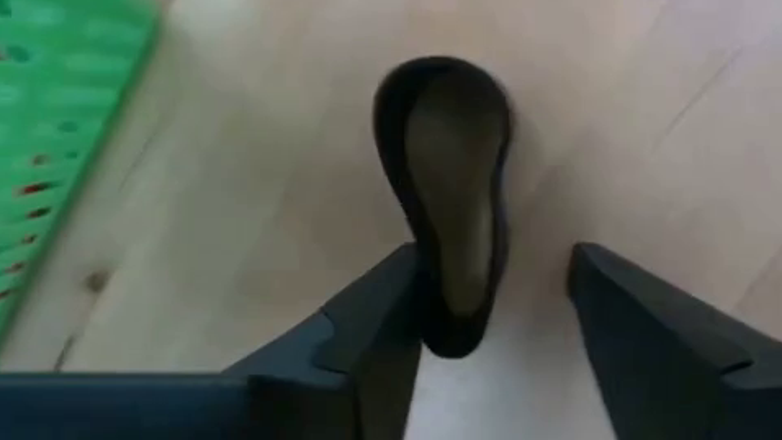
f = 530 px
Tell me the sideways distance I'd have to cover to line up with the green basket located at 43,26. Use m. Maybe 0.077 m left.
